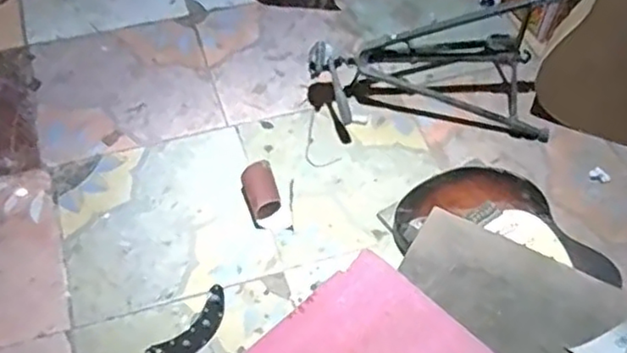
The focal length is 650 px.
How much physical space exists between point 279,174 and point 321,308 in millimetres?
655

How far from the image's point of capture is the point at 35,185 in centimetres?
138.3

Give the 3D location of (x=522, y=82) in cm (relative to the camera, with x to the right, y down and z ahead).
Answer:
(47.9, -21.4, 150.3)

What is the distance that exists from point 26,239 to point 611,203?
1.198 metres

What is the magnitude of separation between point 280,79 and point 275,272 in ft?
1.689

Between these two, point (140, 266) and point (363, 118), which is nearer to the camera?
point (140, 266)

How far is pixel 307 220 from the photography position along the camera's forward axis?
133.2cm

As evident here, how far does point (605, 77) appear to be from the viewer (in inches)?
52.86

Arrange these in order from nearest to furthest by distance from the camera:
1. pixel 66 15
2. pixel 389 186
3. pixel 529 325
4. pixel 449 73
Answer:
pixel 529 325 < pixel 389 186 < pixel 449 73 < pixel 66 15

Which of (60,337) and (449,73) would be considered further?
(449,73)

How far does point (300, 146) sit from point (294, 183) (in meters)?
0.106

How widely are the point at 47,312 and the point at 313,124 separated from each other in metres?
0.678

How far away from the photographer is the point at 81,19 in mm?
1699

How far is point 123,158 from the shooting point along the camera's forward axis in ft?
4.725

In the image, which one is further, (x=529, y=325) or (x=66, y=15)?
(x=66, y=15)

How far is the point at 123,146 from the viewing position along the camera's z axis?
1.460 m

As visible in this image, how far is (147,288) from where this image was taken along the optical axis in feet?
4.098

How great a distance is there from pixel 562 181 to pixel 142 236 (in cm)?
88.3

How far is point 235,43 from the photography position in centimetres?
164.6

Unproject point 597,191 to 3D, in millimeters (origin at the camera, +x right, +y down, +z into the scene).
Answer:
(605, 32, 1369)

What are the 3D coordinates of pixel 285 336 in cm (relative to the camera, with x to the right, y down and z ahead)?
(-3.3, 18.7, 75.0)

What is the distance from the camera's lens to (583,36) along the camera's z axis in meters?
1.301

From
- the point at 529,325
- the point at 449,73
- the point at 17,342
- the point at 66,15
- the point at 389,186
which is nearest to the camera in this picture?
the point at 529,325
